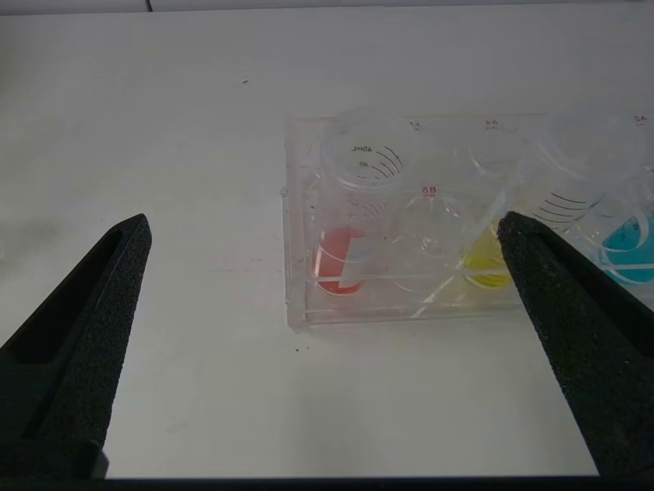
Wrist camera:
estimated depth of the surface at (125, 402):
216 millimeters
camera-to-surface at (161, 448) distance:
209 millimeters
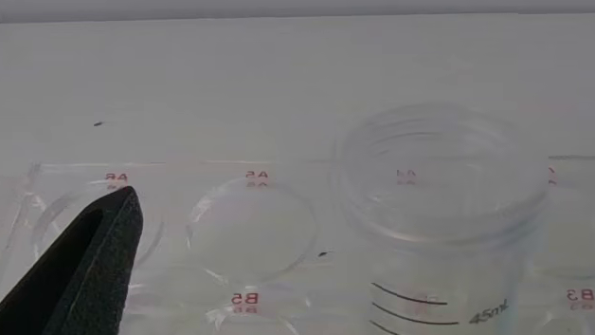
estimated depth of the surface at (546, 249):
224 millimeters
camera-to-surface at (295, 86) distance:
294 millimeters
